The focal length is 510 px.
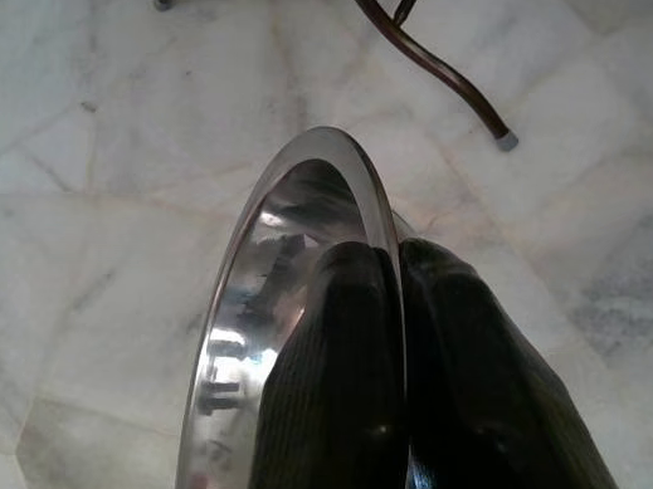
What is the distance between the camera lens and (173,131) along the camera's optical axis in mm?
828

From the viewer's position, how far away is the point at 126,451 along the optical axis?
69.5 cm

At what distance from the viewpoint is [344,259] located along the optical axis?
84 mm

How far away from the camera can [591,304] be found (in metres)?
0.671

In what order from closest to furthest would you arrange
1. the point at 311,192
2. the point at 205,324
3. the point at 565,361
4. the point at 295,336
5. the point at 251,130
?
1. the point at 295,336
2. the point at 311,192
3. the point at 205,324
4. the point at 565,361
5. the point at 251,130

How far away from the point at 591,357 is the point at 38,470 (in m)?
0.777

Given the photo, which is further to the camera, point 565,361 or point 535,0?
point 535,0

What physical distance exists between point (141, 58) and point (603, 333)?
2.731 ft

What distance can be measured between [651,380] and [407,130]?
0.462 m

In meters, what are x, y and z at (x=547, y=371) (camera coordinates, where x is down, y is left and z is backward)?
(0.017, -0.029, -0.067)

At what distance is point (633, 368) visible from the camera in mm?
647

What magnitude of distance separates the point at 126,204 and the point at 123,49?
0.946ft

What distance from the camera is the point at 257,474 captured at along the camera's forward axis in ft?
0.196

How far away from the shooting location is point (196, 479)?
0.716 feet

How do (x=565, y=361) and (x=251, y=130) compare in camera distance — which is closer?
(x=565, y=361)

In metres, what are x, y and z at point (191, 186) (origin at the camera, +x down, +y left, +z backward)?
(-0.090, 0.213, -0.798)

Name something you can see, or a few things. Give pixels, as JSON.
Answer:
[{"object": "steel bowl", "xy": [281, 329]}]

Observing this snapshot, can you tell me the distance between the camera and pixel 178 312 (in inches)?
29.17
